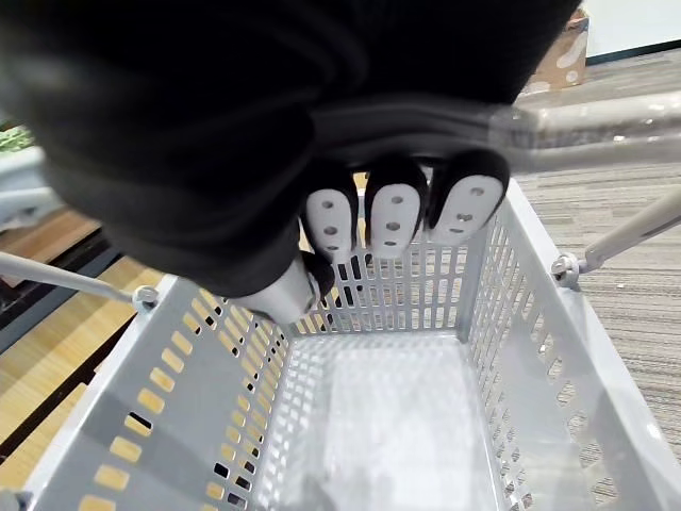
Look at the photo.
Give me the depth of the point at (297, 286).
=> Seen from the camera, the point at (297, 286) lies at a depth of 9.7 centimetres.
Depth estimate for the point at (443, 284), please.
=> In camera coordinates, the point at (443, 284) has a depth of 36.6 centimetres.
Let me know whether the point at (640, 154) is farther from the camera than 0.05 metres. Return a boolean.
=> True
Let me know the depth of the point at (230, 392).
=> In camera coordinates, the point at (230, 392) has a depth of 27.8 centimetres.
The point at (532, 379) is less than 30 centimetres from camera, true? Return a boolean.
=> True
